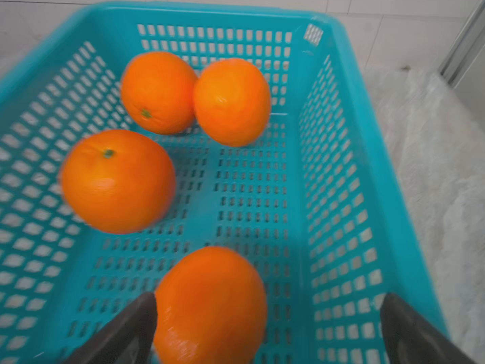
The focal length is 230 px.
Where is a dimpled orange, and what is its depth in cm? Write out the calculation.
Location: (232, 98)
Edge pixels: (194, 102), (270, 102)
Apparent span = 270 − 194 = 76 px
Physical span ≈ 7.2 cm
Distance from the camera = focal length × physical span ÷ apparent span = 230 × 7.2 ÷ 76 = 21.8 cm
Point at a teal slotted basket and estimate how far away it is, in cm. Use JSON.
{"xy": [297, 199], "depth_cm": 23.1}
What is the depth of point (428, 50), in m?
0.418
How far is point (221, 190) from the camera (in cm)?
23.4
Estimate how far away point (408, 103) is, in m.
0.365
